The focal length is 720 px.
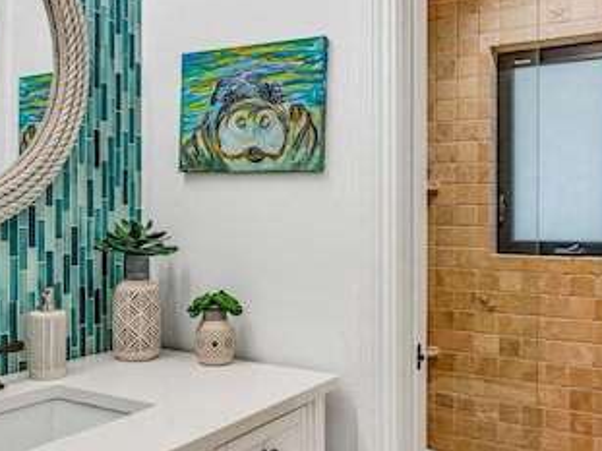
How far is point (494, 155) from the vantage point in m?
3.43

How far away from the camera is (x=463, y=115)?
137 inches

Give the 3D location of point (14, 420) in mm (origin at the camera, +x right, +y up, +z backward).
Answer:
(-579, -395, -1419)

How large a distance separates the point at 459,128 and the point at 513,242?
0.60m

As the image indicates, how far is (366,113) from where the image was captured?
1.66 meters

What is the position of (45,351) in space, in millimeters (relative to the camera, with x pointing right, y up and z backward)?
(-559, -274, -1537)

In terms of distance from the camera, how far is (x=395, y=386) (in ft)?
5.42

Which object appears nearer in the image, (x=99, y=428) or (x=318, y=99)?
(x=99, y=428)

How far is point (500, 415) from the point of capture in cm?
347

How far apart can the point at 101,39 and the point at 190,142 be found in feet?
1.16

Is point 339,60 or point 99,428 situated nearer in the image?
point 99,428

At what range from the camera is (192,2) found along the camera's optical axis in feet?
6.18

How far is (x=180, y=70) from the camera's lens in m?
1.90

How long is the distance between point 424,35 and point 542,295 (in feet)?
6.44

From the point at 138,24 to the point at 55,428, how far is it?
1.09 meters

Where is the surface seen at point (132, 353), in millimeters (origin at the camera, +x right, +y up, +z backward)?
(-410, -310, -1725)

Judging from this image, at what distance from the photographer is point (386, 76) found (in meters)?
1.64

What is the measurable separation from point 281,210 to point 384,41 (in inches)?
18.2

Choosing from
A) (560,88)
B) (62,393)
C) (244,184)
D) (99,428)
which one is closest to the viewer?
(99,428)

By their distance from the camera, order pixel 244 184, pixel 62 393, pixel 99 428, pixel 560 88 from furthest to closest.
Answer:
pixel 560 88 > pixel 244 184 > pixel 62 393 > pixel 99 428

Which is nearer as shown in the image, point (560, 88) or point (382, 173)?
point (382, 173)

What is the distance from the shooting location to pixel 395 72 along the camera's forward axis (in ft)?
5.39

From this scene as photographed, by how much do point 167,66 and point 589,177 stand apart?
214cm
